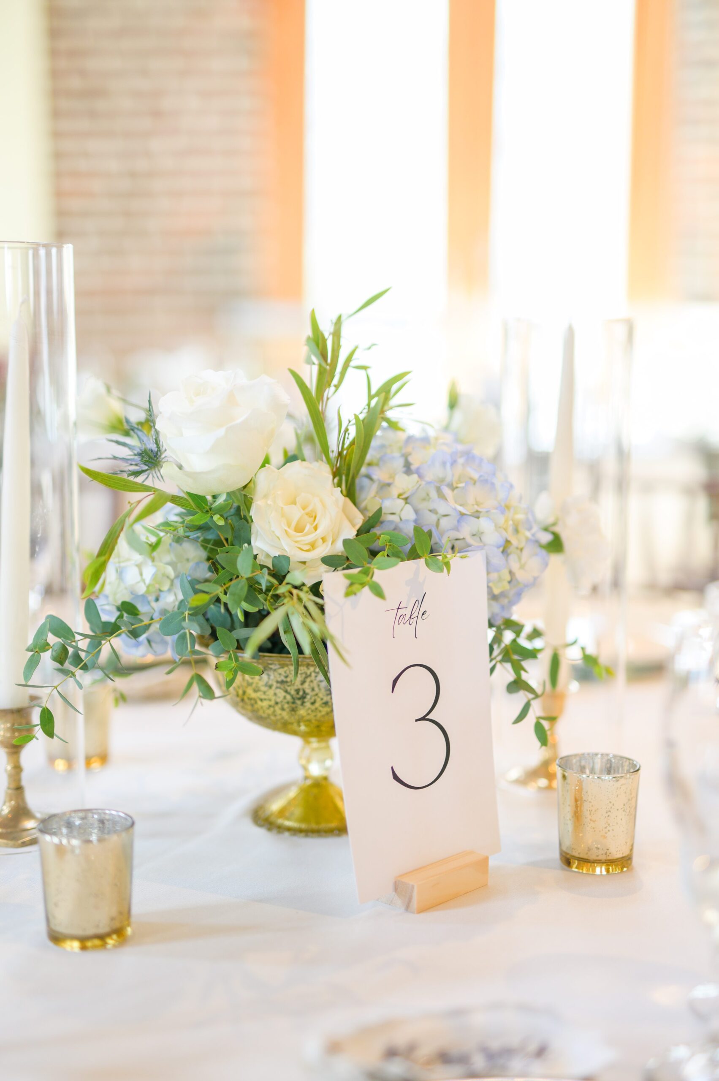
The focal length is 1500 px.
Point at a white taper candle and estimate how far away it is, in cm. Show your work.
Position in the image: (557, 496)
Edge pixels: (560, 688), (570, 324)
Span in pixels = √((570 - 560)² + (688 - 324)²) = 364 px
True span ≈ 24.0 cm
Distance = focal length × true span / span in pixels = 1500 × 24.0 / 364 = 98.9 cm
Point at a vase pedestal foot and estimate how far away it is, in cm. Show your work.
Position in the image: (304, 810)
Edge pixels: (252, 813), (344, 808)
Span in pixels = √((344 - 252)² + (813 - 808)²) = 92 px
True span ≈ 5.5 cm
Distance = focal length × true span / span in pixels = 1500 × 5.5 / 92 = 89.7 cm
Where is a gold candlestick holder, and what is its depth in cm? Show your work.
Position in the image: (547, 753)
Edge pixels: (530, 790), (560, 691)
Span in pixels = √((560 - 530)² + (790 - 691)²) = 103 px
True span ≈ 6.8 cm
Distance = focal length × true span / span in pixels = 1500 × 6.8 / 103 = 99.0 cm
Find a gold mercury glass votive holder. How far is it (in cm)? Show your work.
Position in the image: (87, 877)
Edge pixels: (85, 810), (88, 948)
Span in pixels = √((88 - 85)² + (948 - 810)²) = 138 px
True span ≈ 6.7 cm
Distance = focal length × true span / span in pixels = 1500 × 6.7 / 138 = 72.8 cm
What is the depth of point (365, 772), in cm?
78.6
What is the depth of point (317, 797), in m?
0.898
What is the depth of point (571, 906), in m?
0.786
